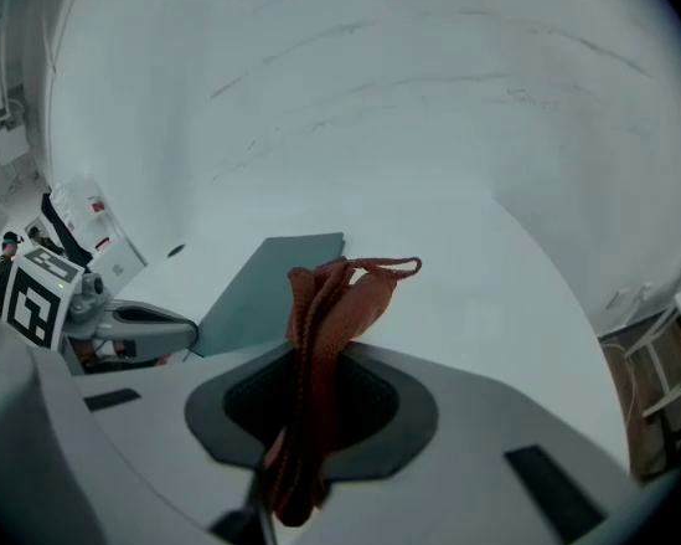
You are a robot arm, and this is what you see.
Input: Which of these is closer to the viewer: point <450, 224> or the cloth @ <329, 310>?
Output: The cloth @ <329, 310> is closer.
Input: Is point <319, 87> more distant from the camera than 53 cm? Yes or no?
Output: No
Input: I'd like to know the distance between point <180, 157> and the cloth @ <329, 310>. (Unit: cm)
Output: 57.9 cm or so.
